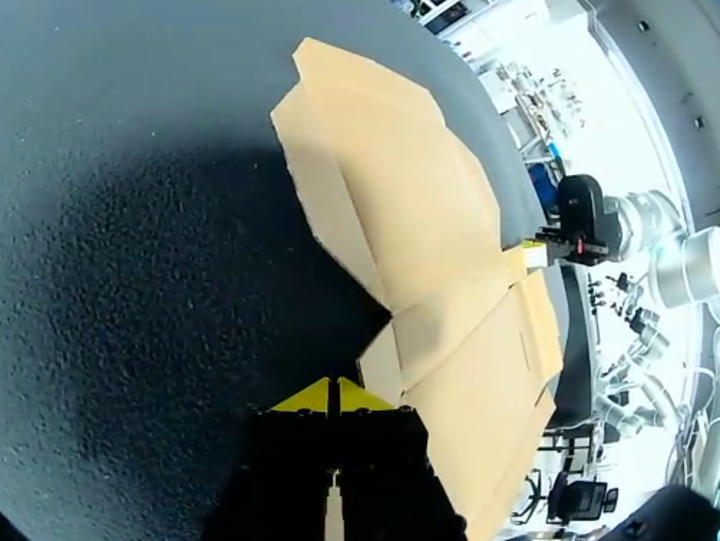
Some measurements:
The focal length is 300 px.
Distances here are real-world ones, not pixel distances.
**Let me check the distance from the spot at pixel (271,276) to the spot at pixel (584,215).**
Approx. 36.7 centimeters

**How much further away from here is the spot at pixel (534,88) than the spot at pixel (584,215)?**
Approx. 310.7 centimeters

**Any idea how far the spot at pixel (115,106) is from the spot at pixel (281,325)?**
Approx. 10.6 centimeters

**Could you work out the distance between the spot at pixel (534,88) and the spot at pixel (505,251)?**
Approx. 483.5 centimeters

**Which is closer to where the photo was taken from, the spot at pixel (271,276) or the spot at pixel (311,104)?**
The spot at pixel (271,276)

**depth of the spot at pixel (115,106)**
Approx. 7.2 centimeters

